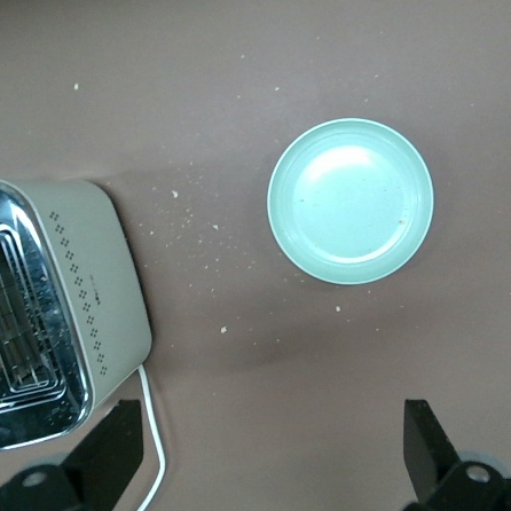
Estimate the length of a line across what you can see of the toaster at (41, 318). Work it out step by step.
Physical size ≈ 24.4 cm
Edges: (41, 181), (41, 440)
Apparent size = 440 - 181 = 259 px
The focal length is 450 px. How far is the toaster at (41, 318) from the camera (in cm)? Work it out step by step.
Distance from the camera = focal length × physical size / apparent size = 450 × 24.4 / 259 = 42.4 cm
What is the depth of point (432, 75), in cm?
53.6
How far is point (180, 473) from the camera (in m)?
0.609
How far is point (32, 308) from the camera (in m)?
0.392
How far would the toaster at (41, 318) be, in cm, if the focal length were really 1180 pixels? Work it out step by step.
Distance from the camera = focal length × physical size / apparent size = 1180 × 24.4 / 259 = 111.2 cm
